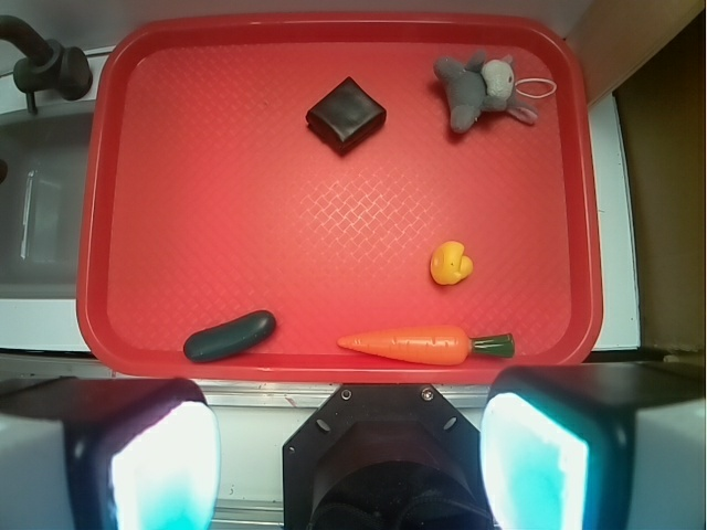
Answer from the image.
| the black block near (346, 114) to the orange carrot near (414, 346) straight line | 184 mm |
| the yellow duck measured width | 30 mm |
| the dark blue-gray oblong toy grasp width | 24 mm |
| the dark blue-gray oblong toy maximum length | 70 mm |
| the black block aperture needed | 50 mm |
